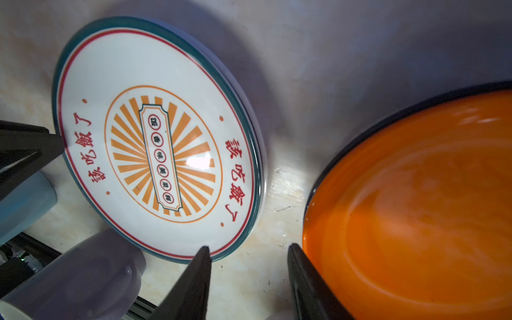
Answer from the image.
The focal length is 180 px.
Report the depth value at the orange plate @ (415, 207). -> 103 mm
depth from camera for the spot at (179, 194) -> 157 mm
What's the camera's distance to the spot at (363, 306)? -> 122 mm
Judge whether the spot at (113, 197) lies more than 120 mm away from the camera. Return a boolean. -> true
